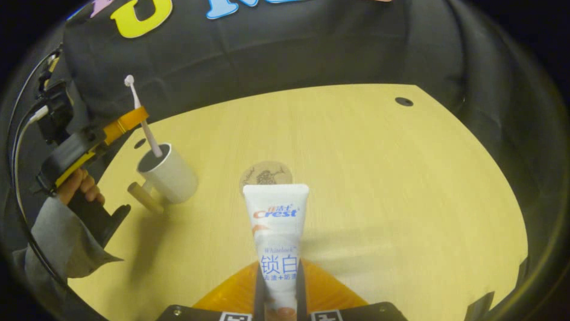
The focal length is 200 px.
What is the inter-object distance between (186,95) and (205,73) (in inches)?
5.26

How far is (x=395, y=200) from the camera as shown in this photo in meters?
0.265

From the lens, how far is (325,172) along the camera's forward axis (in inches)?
13.10

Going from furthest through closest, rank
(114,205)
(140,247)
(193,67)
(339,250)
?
(193,67) → (114,205) → (140,247) → (339,250)

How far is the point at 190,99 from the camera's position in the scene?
2.260 ft

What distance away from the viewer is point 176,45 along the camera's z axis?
50.8 centimetres

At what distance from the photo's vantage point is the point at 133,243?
26.5 centimetres

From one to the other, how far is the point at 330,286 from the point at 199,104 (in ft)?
2.626

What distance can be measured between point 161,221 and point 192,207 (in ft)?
0.248

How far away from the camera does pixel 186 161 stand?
16.73 inches

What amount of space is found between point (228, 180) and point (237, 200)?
2.30 inches

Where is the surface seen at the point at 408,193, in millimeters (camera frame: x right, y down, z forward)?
(203, 55, 269)

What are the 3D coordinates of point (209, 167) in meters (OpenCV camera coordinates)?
(-0.163, 0.015, 0.395)

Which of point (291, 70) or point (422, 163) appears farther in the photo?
point (291, 70)

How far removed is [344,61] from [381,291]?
716 millimetres

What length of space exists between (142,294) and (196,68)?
30.52 inches

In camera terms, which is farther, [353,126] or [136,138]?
[136,138]

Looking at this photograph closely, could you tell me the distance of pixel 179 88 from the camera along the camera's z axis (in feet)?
2.126

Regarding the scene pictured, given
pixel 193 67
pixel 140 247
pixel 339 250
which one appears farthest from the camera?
pixel 193 67

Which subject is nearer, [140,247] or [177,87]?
[140,247]

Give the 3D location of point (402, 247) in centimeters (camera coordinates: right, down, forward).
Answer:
(16.5, 13.0, 20.7)

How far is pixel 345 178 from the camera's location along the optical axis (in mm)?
314

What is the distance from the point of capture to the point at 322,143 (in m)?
0.392
